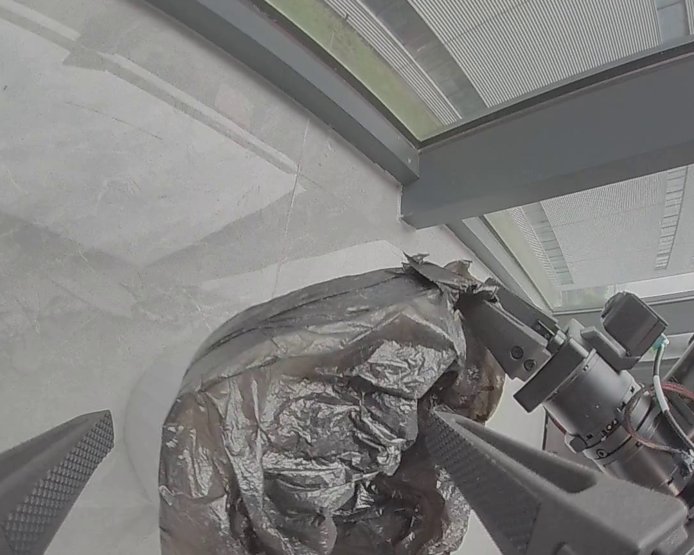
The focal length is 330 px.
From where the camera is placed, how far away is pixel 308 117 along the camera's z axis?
1.630 feet

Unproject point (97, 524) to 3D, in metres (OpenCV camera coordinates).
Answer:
(-0.225, 0.253, 0.221)

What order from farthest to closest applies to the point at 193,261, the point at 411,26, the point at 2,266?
the point at 411,26 > the point at 193,261 > the point at 2,266

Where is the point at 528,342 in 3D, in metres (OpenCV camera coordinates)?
(0.101, 0.036, 0.178)

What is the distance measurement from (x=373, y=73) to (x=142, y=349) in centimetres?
55.4

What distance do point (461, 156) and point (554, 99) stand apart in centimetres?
19.5

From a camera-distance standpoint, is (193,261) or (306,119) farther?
(306,119)

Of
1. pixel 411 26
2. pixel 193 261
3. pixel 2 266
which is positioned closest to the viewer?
pixel 2 266

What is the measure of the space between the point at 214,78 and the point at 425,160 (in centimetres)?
43.3

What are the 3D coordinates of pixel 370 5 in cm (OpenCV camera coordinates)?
(5.7, -40.5, 41.4)

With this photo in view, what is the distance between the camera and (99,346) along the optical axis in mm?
250

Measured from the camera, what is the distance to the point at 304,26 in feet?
1.417

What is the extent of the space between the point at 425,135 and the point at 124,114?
56.3 cm

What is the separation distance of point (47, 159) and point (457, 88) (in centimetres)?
67.3

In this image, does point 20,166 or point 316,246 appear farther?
point 316,246

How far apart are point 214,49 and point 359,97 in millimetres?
266

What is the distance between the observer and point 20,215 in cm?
19.9

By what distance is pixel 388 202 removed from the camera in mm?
629

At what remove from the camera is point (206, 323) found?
340 mm

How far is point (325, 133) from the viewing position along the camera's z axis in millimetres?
521

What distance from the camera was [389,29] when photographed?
45.4 cm

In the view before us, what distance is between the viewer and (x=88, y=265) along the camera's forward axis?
0.810 ft

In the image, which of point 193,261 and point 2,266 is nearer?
point 2,266
